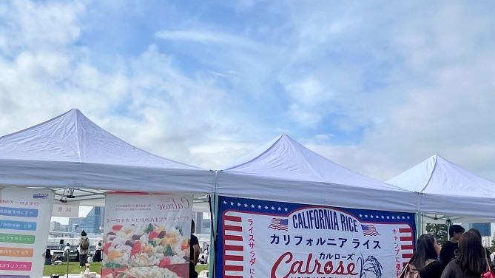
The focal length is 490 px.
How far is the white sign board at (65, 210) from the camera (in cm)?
653.5
